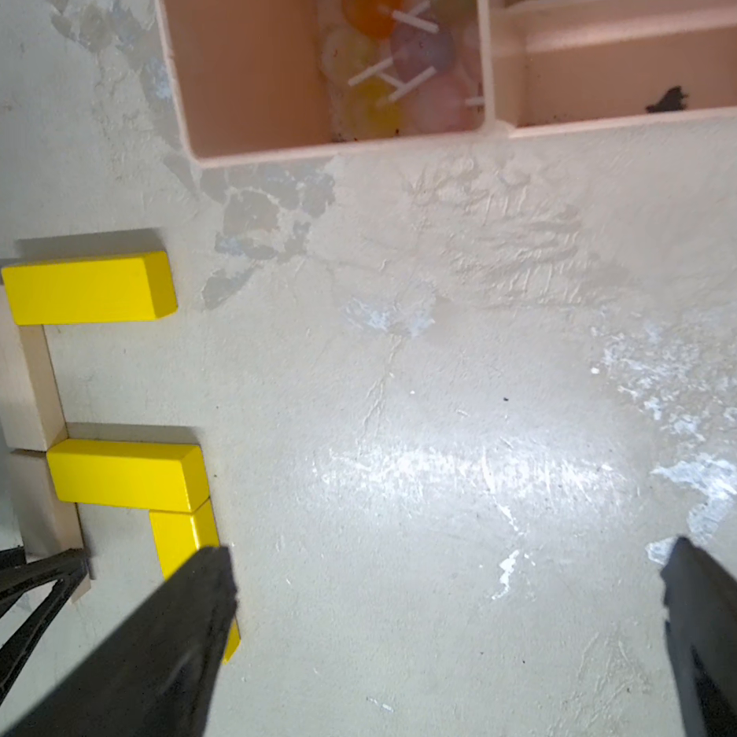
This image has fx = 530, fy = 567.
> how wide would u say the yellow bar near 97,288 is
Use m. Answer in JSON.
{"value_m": 0.031}
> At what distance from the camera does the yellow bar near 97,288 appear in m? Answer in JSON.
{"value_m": 0.263}
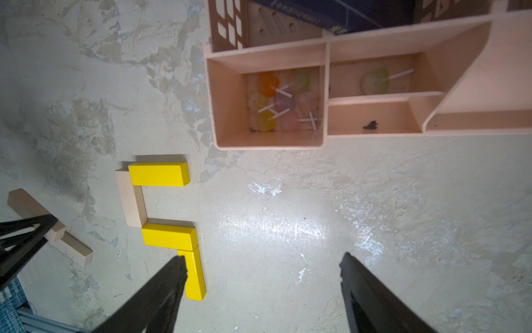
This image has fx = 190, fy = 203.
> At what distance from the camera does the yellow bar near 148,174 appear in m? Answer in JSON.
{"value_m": 0.274}
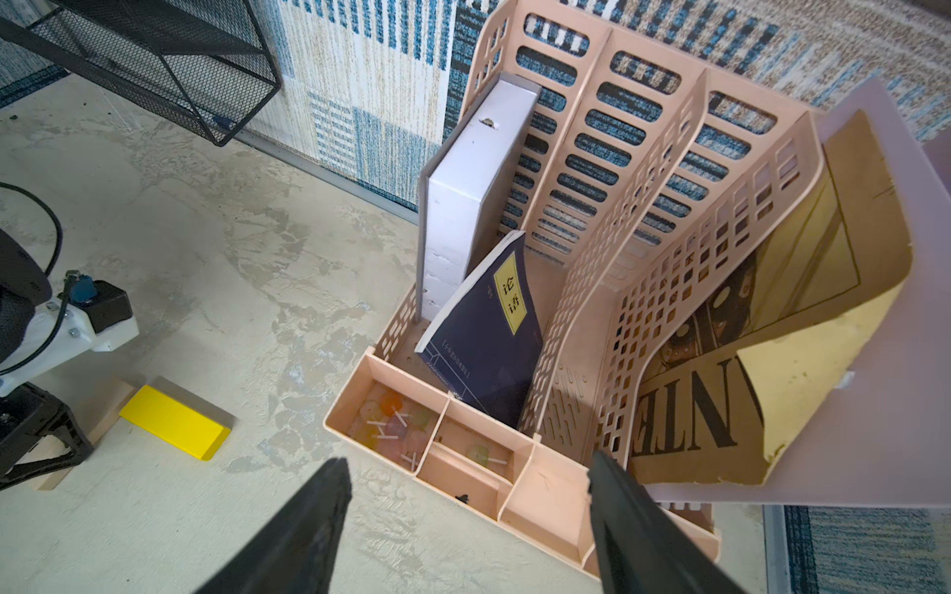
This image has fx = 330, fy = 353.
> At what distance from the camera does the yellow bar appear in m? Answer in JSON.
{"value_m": 0.316}
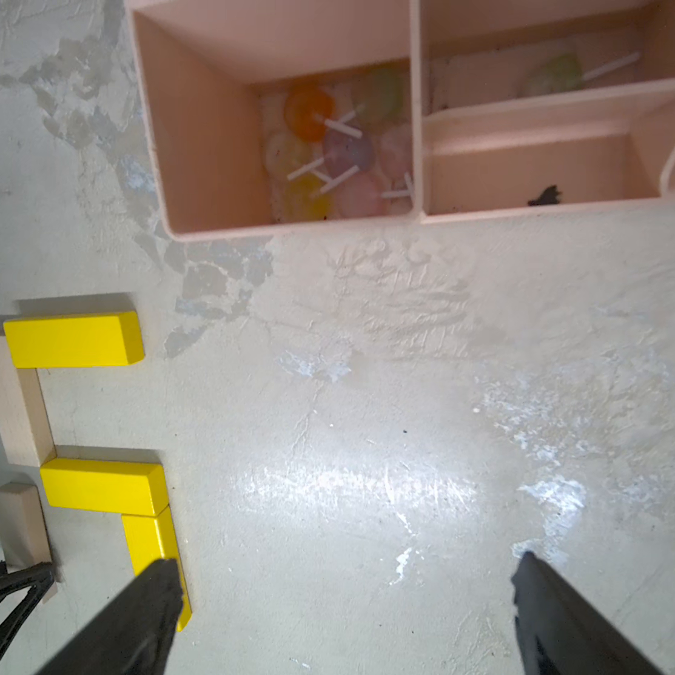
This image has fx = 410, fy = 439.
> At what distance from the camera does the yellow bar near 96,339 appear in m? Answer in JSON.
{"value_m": 0.253}
